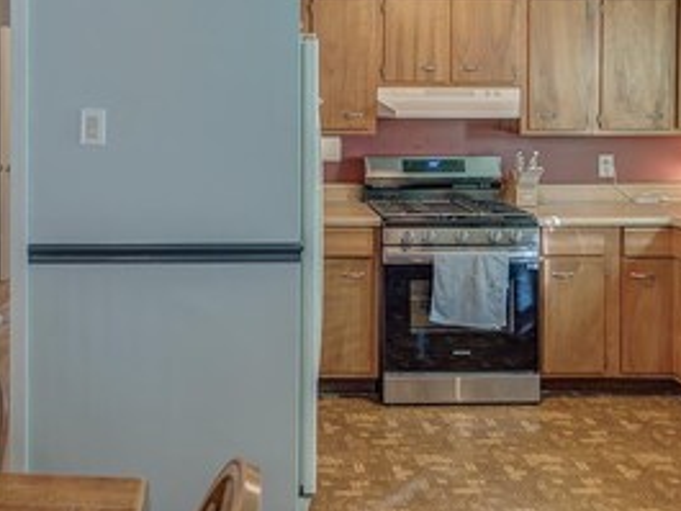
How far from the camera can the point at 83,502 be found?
5.59 feet

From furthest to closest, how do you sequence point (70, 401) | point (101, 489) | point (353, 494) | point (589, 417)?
point (589, 417) > point (353, 494) > point (70, 401) > point (101, 489)

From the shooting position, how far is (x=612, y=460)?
4294mm

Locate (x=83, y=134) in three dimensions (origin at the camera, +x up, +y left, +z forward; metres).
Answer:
(0.37, 0.78, 3.15)

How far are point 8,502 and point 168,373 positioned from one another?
1579mm

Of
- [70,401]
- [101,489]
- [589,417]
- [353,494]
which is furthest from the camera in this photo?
[589,417]

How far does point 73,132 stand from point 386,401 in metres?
2.29

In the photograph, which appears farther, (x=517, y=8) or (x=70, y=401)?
(x=517, y=8)

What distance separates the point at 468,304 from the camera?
4.88 metres

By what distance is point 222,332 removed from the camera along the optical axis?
3.27m

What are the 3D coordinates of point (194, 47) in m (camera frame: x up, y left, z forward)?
(0.63, 0.44, 3.17)

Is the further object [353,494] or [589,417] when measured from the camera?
[589,417]

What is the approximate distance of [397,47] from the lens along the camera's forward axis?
519 cm

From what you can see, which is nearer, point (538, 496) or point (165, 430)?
point (165, 430)

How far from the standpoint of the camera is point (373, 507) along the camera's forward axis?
3686 mm

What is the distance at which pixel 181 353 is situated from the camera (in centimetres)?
326

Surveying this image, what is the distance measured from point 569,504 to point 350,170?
7.35 ft

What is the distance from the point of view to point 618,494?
3.92 meters

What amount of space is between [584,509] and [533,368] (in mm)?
1308

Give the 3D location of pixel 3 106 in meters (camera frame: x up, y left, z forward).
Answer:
(1.19, 2.67, 8.13)

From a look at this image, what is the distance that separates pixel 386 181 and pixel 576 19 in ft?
3.83

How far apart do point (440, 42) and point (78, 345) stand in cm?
271

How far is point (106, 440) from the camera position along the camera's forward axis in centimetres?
324
